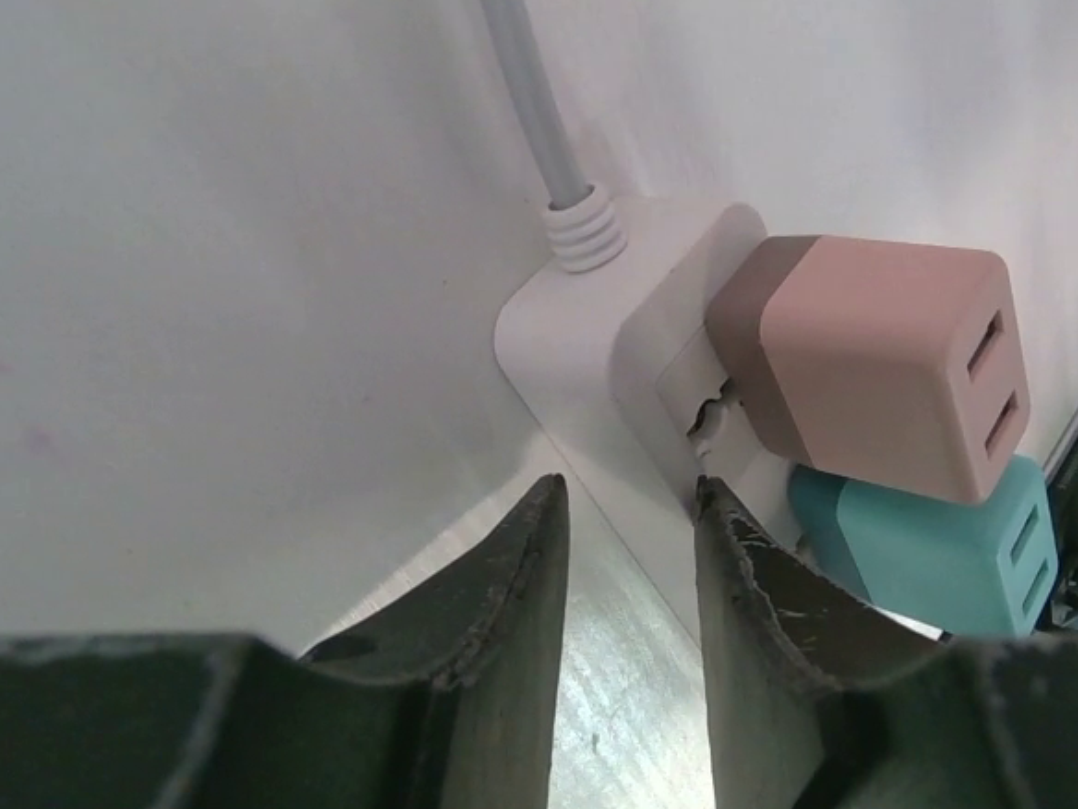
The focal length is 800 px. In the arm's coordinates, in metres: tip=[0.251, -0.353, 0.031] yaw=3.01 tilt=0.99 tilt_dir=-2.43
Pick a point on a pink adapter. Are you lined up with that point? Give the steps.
Pink adapter: at (861, 327)
Going straight down, the gripper lands at: (630, 490)
Error right in the image ~ 0.011 m
Error up in the image ~ 0.033 m
Image right, in the arm's axes = (cos(yaw), sin(yaw)) = (cos(3.01), sin(3.01)) = (-0.991, 0.131)
Image up, in the arm's axes = (-sin(yaw), cos(yaw)) = (-0.131, -0.991)
Move = error right * image right + error up * image up = 0.011 * (-0.991, 0.131) + 0.033 * (-0.131, -0.991) = (-0.015, -0.031) m
Goal = tip + move = (0.251, -0.353) + (-0.015, -0.031) = (0.236, -0.384) m
Distance to move = sqrt((-0.015)**2 + (-0.031)**2) = 0.034 m
Lined up (within 0.02 m)? 0.034 >= 0.02, so no
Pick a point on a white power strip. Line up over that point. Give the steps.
White power strip: at (604, 355)
Going straight down, the gripper lands at: (630, 490)
Error right in the image ~ -0.012 m
Error up in the image ~ 0.028 m
Image right, in the arm's axes = (cos(yaw), sin(yaw)) = (cos(3.01), sin(3.01)) = (-0.991, 0.131)
Image up, in the arm's axes = (-sin(yaw), cos(yaw)) = (-0.131, -0.991)
Move = error right * image right + error up * image up = -0.012 * (-0.991, 0.131) + 0.028 * (-0.131, -0.991) = (0.008, -0.029) m
Goal = tip + move = (0.251, -0.353) + (0.008, -0.029) = (0.259, -0.382) m
Distance to move = sqrt(0.008**2 + (-0.029)**2) = 0.030 m
Lined up already (within 0.02 m)? 0.030 >= 0.02, so no
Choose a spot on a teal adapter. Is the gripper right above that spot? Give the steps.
Teal adapter: at (953, 564)
Going straight down, the gripper lands at: (630, 490)
Error right in the image ~ 0.042 m
Error up in the image ~ -0.015 m
Image right, in the arm's axes = (cos(yaw), sin(yaw)) = (cos(3.01), sin(3.01)) = (-0.991, 0.131)
Image up, in the arm's axes = (-sin(yaw), cos(yaw)) = (-0.131, -0.991)
Move = error right * image right + error up * image up = 0.042 * (-0.991, 0.131) + (-0.015) * (-0.131, -0.991) = (-0.040, 0.020) m
Goal = tip + move = (0.251, -0.353) + (-0.040, 0.020) = (0.211, -0.333) m
Distance to move = sqrt((-0.040)**2 + 0.020**2) = 0.045 m
Lined up (within 0.02 m)? 0.045 >= 0.02, so no
